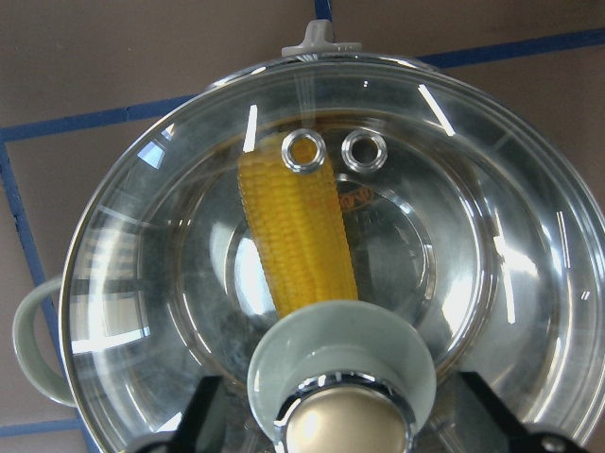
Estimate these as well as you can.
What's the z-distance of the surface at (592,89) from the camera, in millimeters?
289 millimeters

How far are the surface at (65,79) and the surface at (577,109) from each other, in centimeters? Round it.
35 centimeters

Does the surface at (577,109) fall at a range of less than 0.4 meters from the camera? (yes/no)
yes

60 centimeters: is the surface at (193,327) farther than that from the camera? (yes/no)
no

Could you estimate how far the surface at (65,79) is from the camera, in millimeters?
295 millimeters

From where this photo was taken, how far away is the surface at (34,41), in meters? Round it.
0.29 meters

